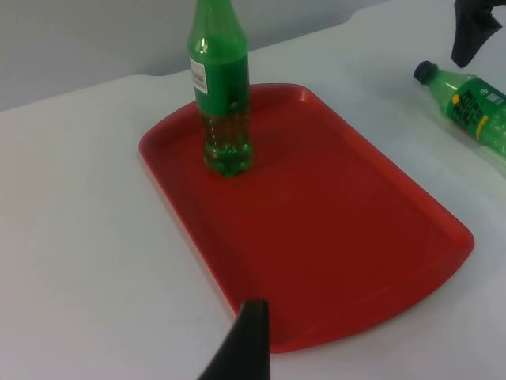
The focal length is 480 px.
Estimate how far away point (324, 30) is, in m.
0.85
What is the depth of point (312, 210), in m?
0.55
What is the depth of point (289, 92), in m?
0.69
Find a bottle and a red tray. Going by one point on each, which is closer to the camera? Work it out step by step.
Bottle: at (218, 39), depth ≈ 46.3 cm
Red tray: at (326, 233), depth ≈ 52.7 cm
Compare the depths: 46.3 < 52.7
Closer: bottle
